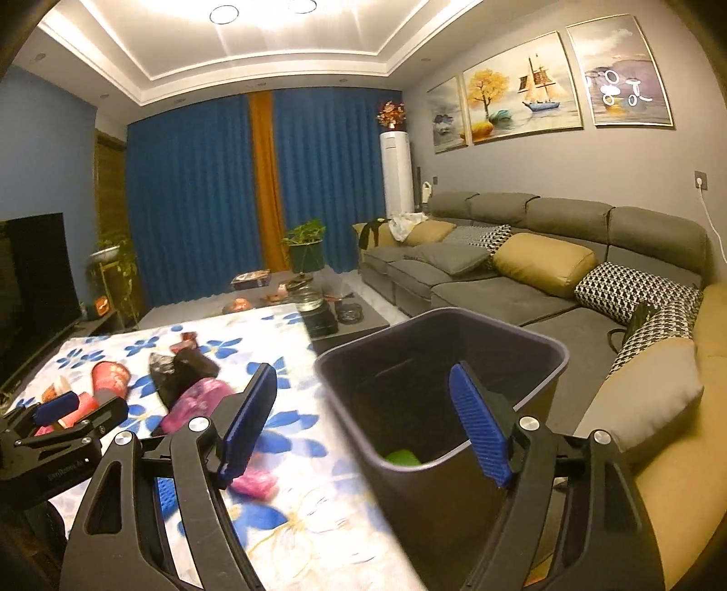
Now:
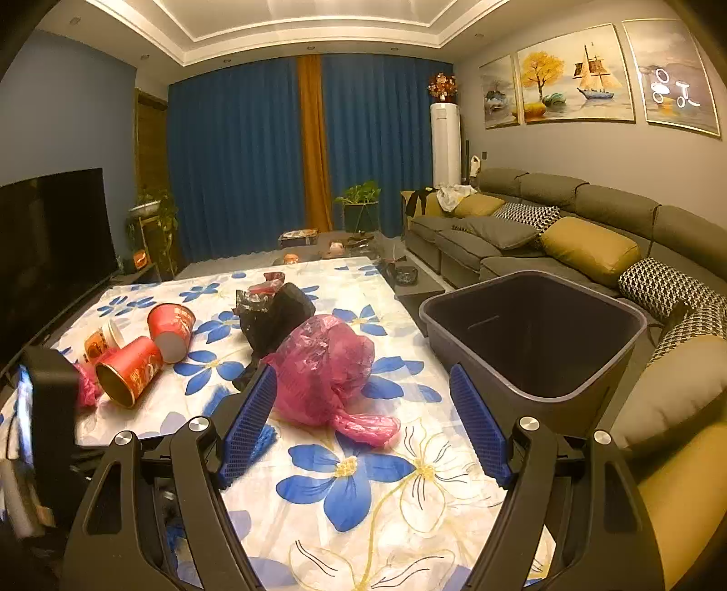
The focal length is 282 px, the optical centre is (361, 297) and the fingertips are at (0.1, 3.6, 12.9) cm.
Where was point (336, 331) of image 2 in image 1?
[216, 393]
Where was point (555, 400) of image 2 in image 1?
[416, 468]
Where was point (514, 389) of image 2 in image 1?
[373, 456]
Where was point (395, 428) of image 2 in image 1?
[271, 482]
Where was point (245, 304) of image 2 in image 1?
[155, 367]
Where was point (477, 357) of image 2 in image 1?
[348, 419]
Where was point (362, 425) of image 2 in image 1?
[242, 478]
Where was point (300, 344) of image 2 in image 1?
[186, 406]
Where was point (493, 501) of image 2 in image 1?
[360, 558]
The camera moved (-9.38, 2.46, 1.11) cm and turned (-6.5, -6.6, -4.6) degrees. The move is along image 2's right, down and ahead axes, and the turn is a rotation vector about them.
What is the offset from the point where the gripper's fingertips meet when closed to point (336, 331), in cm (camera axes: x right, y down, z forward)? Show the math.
Match in image 1: (216, 393)
Lens distortion: too large to triangulate
Estimated depth ~ 23.3 cm
Right of the camera = (x - centre x) * depth / focal length = (336 - 361) * 23.3 / 282 = -2.1 cm
Down from the camera = (y - centre y) * depth / focal length = (331 - 297) * 23.3 / 282 = 2.8 cm
Offset = (right, down, depth) - fingertips = (-2.1, 2.8, 23.3) - (0.1, 3.6, 12.9) = (-2.2, -0.8, 10.4) cm
Is that point where the fingertips would close? no
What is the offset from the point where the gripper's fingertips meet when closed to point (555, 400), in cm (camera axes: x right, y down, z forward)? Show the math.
Match in image 1: (416, 468)
Lens distortion: too large to triangulate
Estimated depth ~ 15.5 cm
Right of the camera ~ 13.7 cm
Down from the camera ~ 7.3 cm
Offset = (right, down, depth) - fingertips = (13.7, 7.3, 15.5) - (0.1, 3.6, 12.9) = (13.6, 3.7, 2.6) cm
Is that point where the fingertips would close? no
